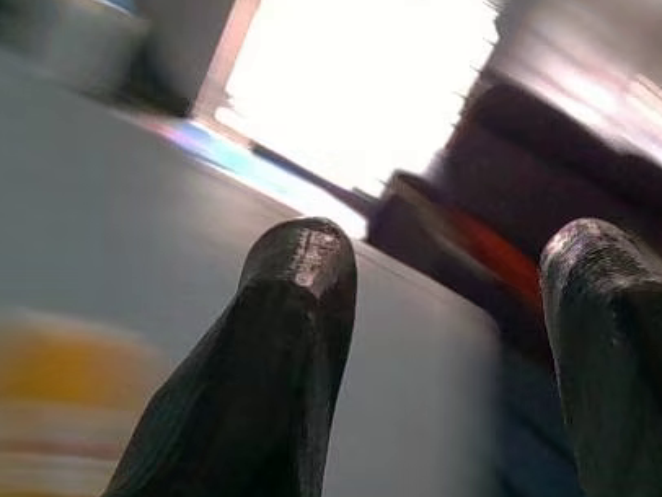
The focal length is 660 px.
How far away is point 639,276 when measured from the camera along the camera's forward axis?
7.7cm

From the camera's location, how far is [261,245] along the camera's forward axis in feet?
0.32

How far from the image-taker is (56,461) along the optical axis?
229mm

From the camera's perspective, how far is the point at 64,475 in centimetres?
22.6

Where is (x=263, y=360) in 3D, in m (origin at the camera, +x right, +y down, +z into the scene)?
(-0.007, 0.011, 0.066)

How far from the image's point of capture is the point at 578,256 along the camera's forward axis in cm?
9.3

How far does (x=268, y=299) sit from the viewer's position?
7.5 centimetres

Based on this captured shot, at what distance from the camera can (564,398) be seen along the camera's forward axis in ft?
0.30

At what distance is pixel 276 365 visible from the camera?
0.07m

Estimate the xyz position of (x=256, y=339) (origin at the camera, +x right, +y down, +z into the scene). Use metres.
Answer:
(-0.007, 0.009, 0.069)

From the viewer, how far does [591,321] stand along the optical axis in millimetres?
79
